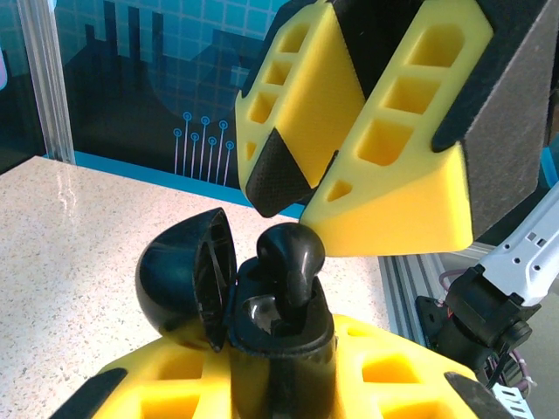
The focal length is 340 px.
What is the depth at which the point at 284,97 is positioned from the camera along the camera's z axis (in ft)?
0.325

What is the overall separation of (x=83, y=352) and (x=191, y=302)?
410mm

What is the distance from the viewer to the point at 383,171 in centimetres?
7.2

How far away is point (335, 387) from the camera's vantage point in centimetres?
6.1

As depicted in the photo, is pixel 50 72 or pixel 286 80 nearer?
pixel 286 80

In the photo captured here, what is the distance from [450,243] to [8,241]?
59.6 cm

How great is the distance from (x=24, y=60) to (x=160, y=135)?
262 millimetres

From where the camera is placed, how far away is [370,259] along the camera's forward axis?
2.034ft

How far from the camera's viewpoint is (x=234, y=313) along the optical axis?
0.066m

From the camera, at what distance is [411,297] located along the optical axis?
56.1cm

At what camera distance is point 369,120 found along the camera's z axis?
78 millimetres

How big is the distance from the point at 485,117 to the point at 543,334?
66.2cm

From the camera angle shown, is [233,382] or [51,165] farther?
[51,165]

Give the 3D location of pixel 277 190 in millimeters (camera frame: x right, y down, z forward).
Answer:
(-1, -6, 107)

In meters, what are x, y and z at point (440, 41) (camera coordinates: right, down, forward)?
(0.036, -0.037, 0.075)

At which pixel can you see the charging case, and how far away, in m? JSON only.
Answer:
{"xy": [278, 345], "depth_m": 0.057}

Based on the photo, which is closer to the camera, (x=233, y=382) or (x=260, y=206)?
(x=233, y=382)

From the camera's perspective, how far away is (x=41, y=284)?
44.0 cm
